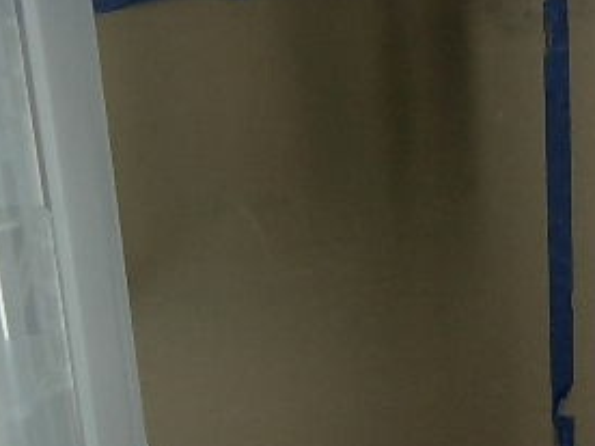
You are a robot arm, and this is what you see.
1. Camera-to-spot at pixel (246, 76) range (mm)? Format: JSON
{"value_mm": 394}
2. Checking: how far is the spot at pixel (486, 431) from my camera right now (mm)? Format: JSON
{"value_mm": 459}
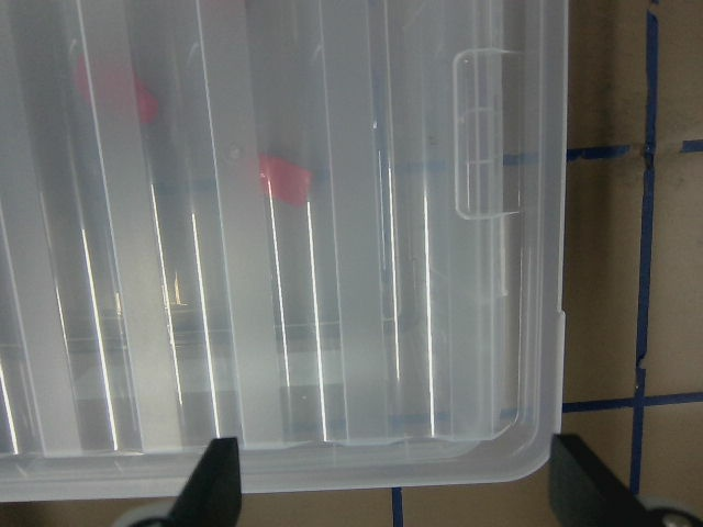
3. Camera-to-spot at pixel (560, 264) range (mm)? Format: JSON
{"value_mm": 283}
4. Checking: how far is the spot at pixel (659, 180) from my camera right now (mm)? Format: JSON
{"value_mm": 449}
